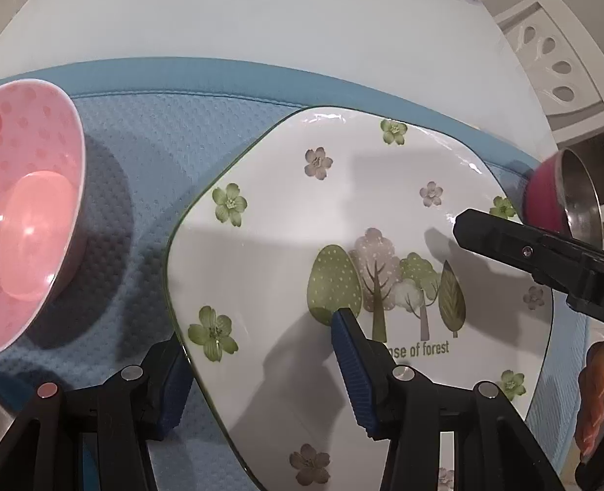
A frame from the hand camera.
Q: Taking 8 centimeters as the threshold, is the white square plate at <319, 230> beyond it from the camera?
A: Yes
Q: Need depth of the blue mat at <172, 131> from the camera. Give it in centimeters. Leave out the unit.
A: 15.2
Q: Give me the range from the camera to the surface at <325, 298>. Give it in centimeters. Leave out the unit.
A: 12.5
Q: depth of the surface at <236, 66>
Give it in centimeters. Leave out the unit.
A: 17.1
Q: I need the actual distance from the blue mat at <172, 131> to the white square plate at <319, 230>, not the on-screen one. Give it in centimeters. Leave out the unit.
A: 10.2
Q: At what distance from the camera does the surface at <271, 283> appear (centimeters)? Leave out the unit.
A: 11.7
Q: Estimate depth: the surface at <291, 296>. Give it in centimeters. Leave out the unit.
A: 12.0
